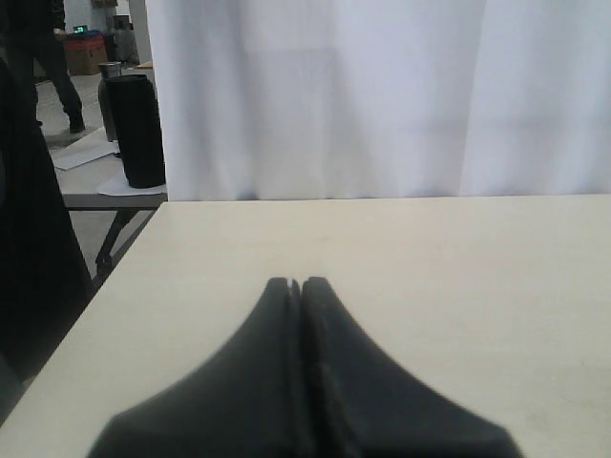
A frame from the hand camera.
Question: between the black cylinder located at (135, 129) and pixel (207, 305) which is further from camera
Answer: The black cylinder located at (135, 129)

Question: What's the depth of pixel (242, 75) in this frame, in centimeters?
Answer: 60.0 cm

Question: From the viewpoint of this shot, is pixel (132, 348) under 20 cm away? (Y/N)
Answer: N

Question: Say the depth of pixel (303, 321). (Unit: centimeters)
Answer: 9.9 cm

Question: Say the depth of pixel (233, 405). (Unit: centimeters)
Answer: 6.0 cm

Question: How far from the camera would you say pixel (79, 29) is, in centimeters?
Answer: 353.5 cm

